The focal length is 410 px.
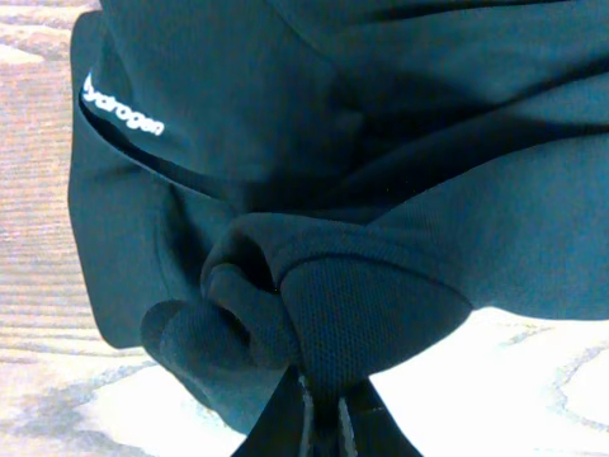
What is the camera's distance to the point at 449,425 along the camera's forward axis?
0.241 meters

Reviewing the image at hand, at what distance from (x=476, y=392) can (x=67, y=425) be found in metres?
0.251

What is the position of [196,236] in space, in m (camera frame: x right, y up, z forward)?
(-0.063, -0.005, 0.243)

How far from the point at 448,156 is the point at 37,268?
0.253m

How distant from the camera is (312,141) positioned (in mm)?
230

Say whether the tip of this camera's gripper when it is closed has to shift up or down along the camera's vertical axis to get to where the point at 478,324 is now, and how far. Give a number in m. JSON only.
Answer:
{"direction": "down", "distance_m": 0.022}

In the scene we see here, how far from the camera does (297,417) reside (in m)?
0.065

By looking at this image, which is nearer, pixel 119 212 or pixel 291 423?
pixel 291 423

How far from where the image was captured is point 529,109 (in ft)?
0.701

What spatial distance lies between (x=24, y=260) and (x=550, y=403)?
0.328 m

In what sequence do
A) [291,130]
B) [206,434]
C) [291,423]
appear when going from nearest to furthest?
[291,423] → [291,130] → [206,434]

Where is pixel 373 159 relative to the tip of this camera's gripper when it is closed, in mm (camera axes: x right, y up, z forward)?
(35, 73, 137)

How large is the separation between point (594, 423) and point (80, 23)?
380 millimetres

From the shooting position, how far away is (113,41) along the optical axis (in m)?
0.227

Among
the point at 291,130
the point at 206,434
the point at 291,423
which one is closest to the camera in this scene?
the point at 291,423

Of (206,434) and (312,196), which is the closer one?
(312,196)

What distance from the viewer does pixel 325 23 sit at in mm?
222

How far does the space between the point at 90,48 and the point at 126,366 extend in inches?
7.37

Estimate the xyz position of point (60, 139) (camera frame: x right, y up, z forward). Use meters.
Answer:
(-0.147, 0.054, 0.254)

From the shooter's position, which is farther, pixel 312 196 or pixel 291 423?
pixel 312 196

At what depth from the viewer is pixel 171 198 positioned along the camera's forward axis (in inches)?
9.53

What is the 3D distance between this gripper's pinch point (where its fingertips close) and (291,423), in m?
0.033

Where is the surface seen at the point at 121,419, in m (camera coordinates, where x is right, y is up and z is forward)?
(-0.113, -0.118, 0.258)

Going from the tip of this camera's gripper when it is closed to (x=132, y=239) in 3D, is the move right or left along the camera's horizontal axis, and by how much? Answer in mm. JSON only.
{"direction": "left", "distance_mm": 102}

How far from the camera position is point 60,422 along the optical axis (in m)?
0.261

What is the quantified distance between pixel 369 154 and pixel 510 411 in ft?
0.570

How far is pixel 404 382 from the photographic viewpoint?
242mm
